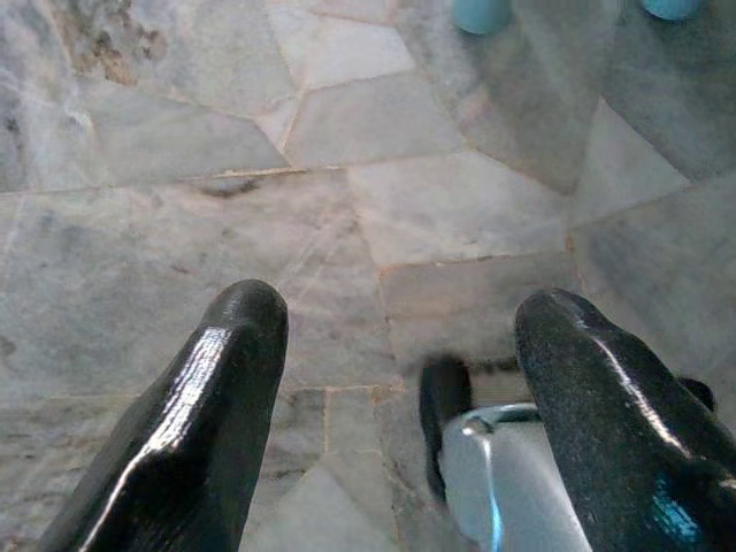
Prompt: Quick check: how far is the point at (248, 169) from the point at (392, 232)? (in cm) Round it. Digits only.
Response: 24

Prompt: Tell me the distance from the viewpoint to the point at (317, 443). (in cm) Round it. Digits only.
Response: 67

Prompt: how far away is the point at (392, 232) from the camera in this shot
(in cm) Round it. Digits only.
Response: 69

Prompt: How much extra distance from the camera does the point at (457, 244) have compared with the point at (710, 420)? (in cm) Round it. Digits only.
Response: 62

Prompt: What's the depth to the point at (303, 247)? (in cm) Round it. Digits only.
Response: 69

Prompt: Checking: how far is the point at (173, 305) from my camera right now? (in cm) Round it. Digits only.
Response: 70

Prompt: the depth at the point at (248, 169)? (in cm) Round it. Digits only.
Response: 71

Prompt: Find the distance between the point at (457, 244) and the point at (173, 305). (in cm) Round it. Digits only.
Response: 43

